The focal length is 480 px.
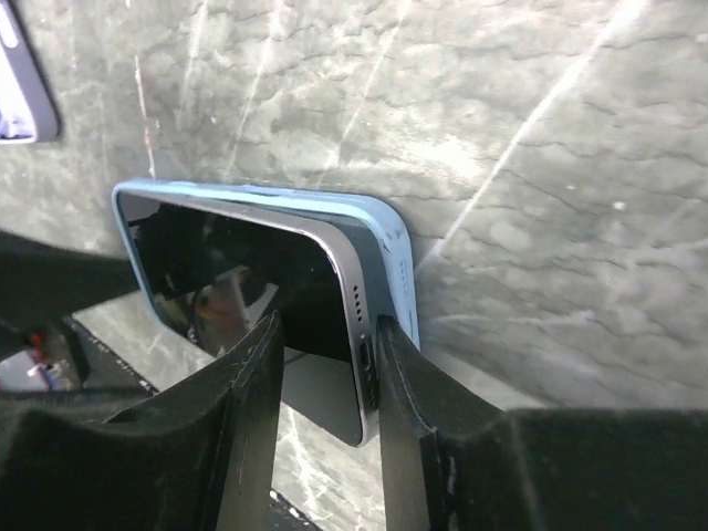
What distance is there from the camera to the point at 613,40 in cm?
8.9

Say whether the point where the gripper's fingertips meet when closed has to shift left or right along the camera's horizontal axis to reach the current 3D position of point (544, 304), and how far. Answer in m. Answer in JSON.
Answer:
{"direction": "right", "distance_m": 0.055}

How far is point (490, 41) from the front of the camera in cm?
10.2

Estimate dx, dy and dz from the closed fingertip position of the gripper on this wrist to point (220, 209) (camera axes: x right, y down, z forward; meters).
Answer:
(-0.036, -0.036, 0.007)

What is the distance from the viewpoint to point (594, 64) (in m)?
0.093

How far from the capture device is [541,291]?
0.120m

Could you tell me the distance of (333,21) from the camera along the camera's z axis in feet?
0.403

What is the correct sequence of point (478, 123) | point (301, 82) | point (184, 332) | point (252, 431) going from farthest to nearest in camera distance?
point (184, 332) → point (301, 82) → point (478, 123) → point (252, 431)

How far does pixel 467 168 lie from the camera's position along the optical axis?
118mm

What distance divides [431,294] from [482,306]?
0.016m

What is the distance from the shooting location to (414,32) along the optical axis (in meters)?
0.111

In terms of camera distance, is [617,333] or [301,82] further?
[301,82]

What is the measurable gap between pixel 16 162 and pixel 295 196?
0.831ft

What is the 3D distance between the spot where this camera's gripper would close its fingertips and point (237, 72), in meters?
0.085

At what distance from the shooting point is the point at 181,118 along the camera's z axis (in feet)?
0.584

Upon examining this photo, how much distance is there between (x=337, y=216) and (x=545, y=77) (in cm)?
6.4

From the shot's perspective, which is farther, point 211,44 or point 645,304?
point 211,44

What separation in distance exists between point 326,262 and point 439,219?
32 millimetres

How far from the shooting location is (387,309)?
0.445ft

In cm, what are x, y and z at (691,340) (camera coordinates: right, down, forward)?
(7.3, 1.6, 10.3)

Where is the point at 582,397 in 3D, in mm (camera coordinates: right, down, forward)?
(60, 35, 126)

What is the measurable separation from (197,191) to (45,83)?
12.8 centimetres

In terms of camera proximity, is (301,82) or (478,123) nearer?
(478,123)

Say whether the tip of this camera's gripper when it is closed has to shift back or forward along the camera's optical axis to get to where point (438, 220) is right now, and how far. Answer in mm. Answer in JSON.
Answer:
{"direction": "back", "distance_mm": 20}

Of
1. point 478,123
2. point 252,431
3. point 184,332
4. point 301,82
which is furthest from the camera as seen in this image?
point 184,332

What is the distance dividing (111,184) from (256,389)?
7.30 inches

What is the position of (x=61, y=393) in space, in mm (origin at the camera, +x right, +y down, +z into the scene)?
(-109, 48, 177)
